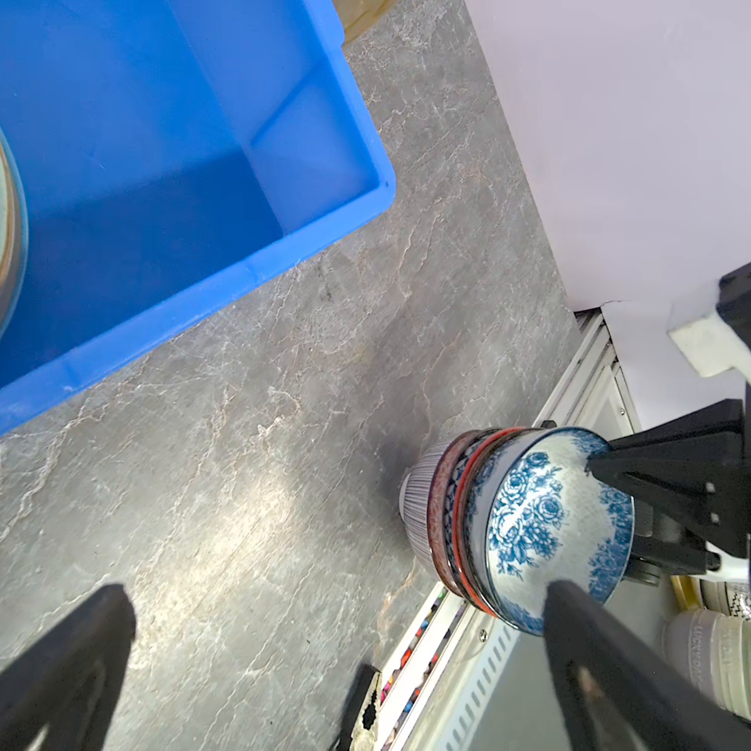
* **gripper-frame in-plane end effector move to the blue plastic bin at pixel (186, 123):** left by 84 millimetres; up by 97 millimetres
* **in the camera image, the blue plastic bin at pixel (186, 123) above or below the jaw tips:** above
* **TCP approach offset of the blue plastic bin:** 235 millimetres
